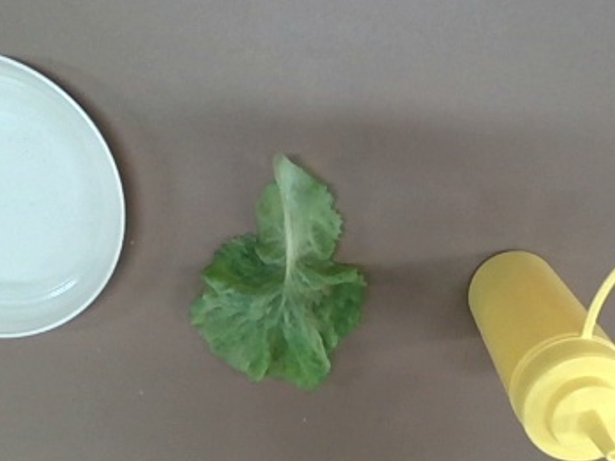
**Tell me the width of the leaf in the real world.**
11.1 cm

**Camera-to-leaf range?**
47.4 cm

